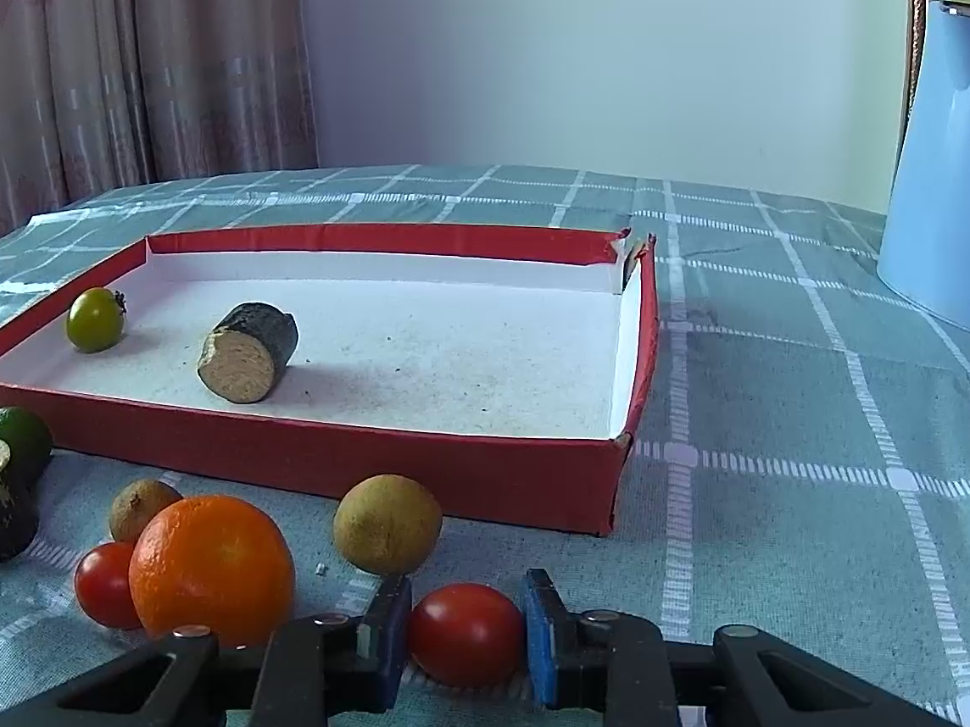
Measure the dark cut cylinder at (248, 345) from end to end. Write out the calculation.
True size ~ 4.4 cm
Edge pixels: (223, 397), (269, 305)
Size in the image = sqrt((269 - 223)**2 + (397 - 305)**2) = 103 px
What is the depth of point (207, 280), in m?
0.385
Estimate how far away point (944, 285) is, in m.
0.327
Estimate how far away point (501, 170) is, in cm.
62.7
